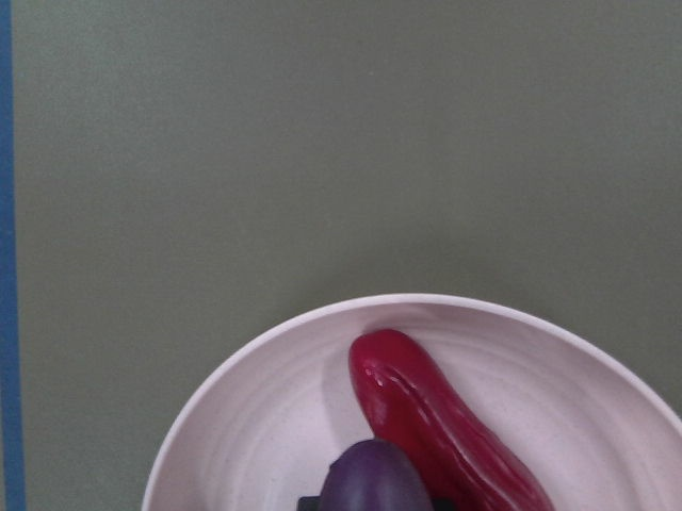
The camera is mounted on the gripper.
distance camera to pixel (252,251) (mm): 195
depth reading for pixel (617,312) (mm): 176
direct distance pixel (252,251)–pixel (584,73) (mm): 138
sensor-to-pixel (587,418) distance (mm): 167
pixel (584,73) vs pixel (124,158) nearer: pixel (584,73)
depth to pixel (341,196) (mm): 189
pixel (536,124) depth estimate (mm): 177
